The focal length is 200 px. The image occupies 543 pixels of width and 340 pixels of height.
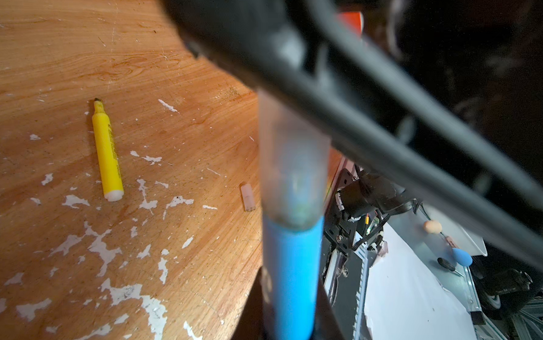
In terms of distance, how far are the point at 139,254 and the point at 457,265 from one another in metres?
0.815

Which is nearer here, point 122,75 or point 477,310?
point 122,75

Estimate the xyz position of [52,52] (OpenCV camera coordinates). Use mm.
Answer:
(-264, -133, 258)

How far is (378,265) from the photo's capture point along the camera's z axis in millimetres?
406

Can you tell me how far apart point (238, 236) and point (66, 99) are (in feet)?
0.812

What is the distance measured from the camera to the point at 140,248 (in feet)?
0.713

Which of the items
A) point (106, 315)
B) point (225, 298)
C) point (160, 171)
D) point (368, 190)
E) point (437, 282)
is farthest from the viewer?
point (437, 282)

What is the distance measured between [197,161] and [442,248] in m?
0.732

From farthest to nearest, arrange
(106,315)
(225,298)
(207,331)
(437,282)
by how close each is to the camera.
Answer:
(437,282) > (225,298) > (207,331) > (106,315)

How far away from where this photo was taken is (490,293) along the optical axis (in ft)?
3.249

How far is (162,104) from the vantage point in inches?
12.10

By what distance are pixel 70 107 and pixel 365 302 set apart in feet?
1.573

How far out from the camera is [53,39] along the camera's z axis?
0.872 feet

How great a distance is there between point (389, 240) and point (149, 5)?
677mm

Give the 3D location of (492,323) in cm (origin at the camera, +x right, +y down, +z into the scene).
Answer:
(56.4, 36.7, 50.9)

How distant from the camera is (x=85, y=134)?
0.780 ft

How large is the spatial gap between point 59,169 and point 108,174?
0.134 feet

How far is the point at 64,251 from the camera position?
0.619ft

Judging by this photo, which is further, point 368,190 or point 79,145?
point 368,190

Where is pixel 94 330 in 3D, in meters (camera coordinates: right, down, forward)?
(-0.140, 0.118, 0.178)

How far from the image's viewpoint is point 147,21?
0.370m

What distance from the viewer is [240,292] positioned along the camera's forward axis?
0.813 feet
